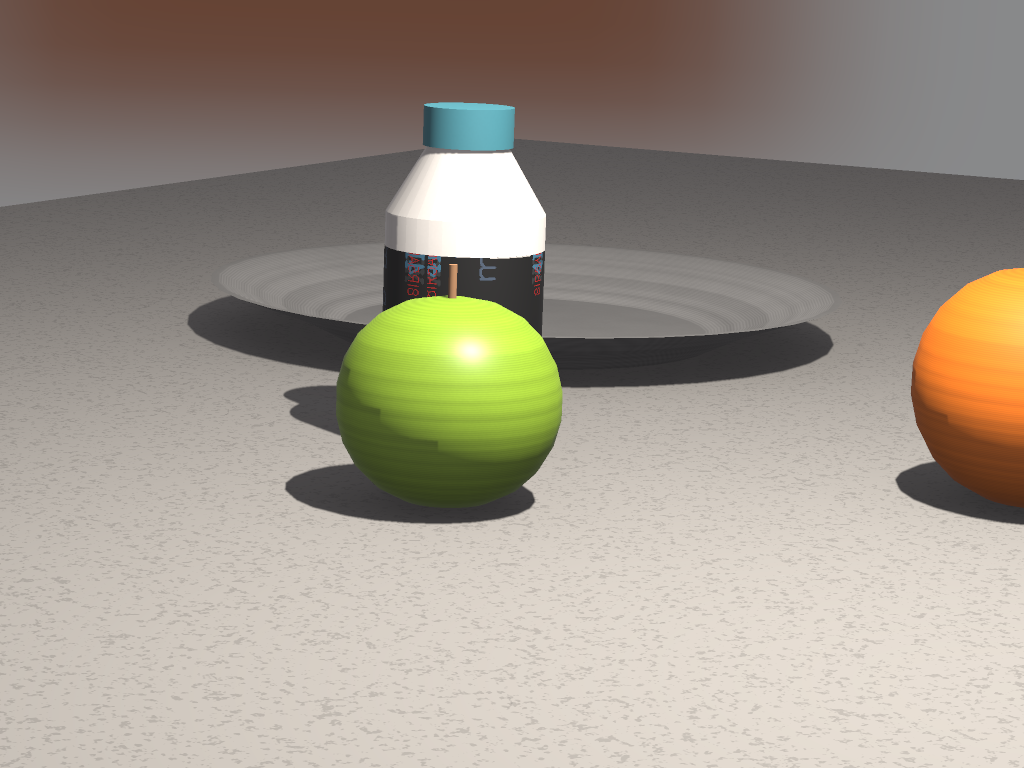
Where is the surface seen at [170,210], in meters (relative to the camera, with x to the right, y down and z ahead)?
(-0.202, -0.103, 1.405)

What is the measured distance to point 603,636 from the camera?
1.943 feet

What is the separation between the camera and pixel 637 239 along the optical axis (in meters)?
1.35

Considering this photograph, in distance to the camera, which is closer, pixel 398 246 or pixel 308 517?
pixel 308 517

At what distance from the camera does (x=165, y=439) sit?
795 millimetres

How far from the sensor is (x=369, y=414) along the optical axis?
0.69m

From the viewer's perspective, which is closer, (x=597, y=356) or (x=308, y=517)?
(x=308, y=517)

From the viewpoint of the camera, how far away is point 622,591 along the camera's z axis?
63.3 cm

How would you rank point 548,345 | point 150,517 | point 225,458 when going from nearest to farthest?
1. point 150,517
2. point 225,458
3. point 548,345

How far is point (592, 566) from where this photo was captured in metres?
0.66

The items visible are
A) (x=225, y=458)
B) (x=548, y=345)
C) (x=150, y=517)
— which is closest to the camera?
(x=150, y=517)

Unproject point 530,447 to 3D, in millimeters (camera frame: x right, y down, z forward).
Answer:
(5, 19, 697)

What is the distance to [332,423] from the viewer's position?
2.723 ft

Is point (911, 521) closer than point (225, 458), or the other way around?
point (911, 521)

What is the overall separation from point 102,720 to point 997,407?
1.015ft

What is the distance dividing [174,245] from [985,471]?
63.6cm

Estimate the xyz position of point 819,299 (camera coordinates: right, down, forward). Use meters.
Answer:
(0.132, -0.036, 1.018)

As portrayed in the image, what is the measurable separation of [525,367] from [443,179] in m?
0.10

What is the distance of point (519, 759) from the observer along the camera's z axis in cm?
50.3

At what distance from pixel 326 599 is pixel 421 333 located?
0.345 feet

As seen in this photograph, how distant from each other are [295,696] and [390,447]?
161mm

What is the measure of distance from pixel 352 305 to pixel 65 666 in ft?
1.67

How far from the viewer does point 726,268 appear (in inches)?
43.41
